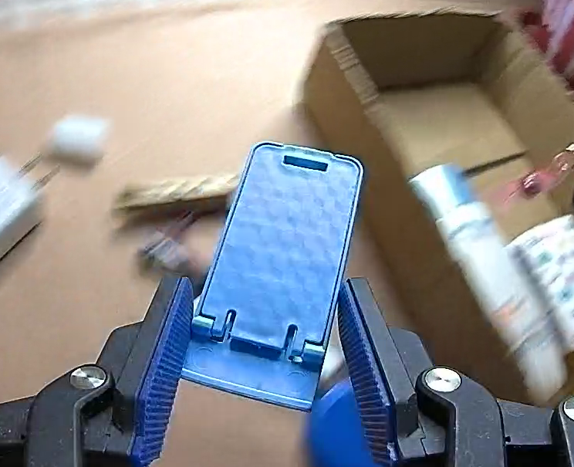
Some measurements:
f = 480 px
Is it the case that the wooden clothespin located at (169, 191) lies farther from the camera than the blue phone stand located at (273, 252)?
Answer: Yep.
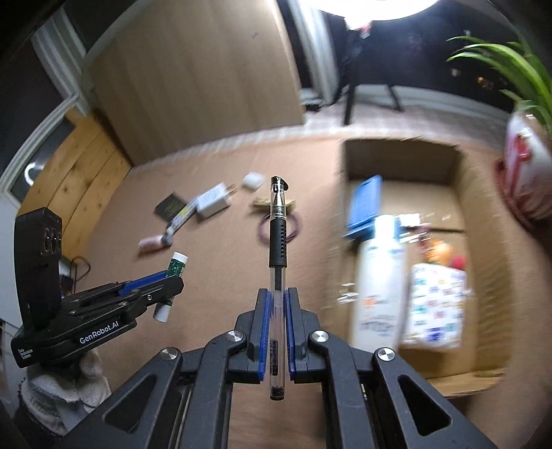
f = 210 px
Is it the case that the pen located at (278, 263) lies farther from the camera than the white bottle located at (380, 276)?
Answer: Nope.
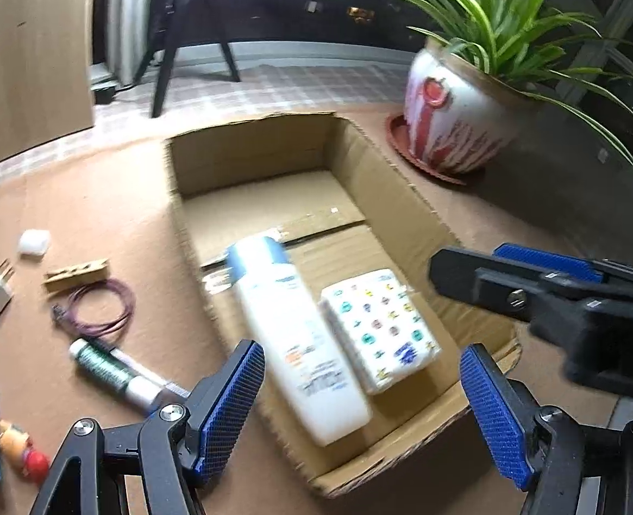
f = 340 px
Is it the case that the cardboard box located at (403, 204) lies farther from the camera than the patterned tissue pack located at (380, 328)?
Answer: Yep.
